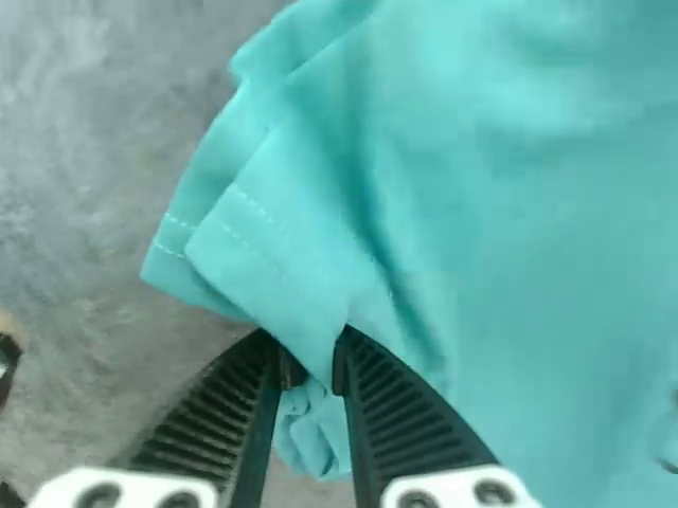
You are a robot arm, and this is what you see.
1. Between the spot at pixel 38,212 and the spot at pixel 268,215, how far is it in millimetres? Tell me briefly.
80mm or so.
2. Could you estimate how far the spot at pixel 564,66 is from the camera in millimetres? Tell me briefly.
Around 121mm.
3. Guess how far the spot at pixel 38,212 is from the lens. [millimetres] Tell me briefly.
Approximately 149mm.
4. From this vantage point, how far off is the spot at pixel 580,131 in millimetres? Answer in a sentence.
The camera is 128mm from the spot at pixel 580,131.
5. From the camera, how far is the spot at pixel 649,383 in millimetres? Answer in a sentence.
I'd say 171mm.
